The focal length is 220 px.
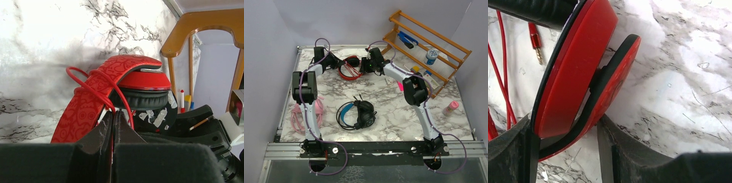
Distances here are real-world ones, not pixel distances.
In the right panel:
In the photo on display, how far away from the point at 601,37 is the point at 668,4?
0.241ft

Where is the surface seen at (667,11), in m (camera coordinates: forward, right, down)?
(0.153, 0.039, -0.054)

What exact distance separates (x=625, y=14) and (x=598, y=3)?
0.063 m

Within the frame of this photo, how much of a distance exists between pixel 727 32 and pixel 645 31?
0.163 feet

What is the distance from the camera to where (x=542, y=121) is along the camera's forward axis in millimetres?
102

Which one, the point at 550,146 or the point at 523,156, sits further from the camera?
the point at 550,146

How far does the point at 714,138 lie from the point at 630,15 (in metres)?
0.100

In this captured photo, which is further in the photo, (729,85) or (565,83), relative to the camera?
(729,85)

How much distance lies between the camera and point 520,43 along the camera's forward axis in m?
0.182

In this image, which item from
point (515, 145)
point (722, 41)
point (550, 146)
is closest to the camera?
point (515, 145)

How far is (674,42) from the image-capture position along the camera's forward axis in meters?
0.154

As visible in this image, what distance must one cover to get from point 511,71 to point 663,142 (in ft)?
0.461

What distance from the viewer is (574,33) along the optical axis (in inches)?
3.71

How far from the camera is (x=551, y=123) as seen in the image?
0.345ft

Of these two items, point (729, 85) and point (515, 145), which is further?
point (729, 85)

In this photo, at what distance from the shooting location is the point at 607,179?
9.6 cm

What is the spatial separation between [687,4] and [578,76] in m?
0.096

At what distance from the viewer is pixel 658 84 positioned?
15.8 centimetres

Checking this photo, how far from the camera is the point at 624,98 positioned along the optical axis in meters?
0.164

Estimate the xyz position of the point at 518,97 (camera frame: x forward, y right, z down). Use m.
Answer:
(0.186, -0.082, 0.005)

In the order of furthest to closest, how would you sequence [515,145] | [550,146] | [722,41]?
1. [722,41]
2. [550,146]
3. [515,145]

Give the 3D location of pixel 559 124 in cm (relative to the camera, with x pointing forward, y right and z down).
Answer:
(10.8, -2.6, 1.7)

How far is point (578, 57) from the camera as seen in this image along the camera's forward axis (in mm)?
98
